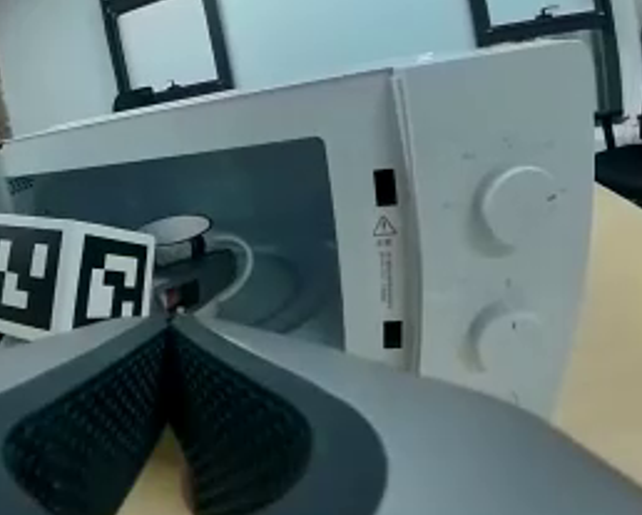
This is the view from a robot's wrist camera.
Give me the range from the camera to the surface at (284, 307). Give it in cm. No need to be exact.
around 39 cm
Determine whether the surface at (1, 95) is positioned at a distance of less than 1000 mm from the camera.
no
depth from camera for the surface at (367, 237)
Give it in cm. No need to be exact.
around 25 cm
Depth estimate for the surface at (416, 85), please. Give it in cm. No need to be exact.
around 18 cm
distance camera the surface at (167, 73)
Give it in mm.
around 2400 mm
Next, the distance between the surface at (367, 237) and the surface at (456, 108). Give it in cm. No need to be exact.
around 10 cm
